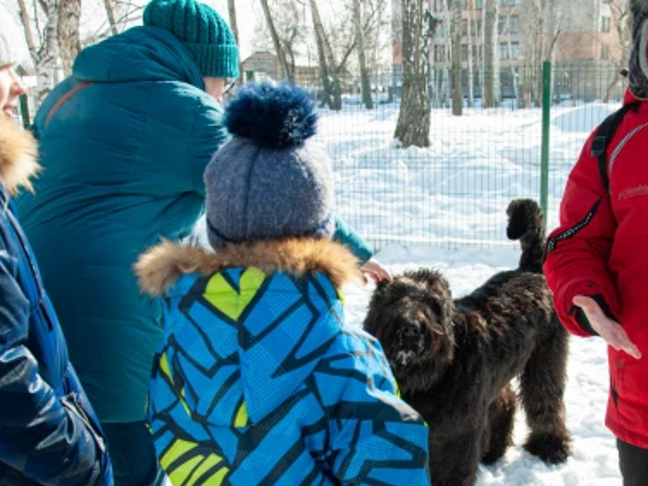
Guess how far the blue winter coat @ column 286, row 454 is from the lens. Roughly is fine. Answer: Around 1.4 meters.
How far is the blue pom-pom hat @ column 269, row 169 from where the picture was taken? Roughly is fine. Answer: 1.4 meters or so.
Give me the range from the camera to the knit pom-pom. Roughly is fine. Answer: The knit pom-pom sits about 1.4 meters away.
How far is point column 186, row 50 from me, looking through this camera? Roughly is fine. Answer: Close to 2.0 meters.
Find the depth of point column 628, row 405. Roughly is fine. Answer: 1.9 meters, roughly.
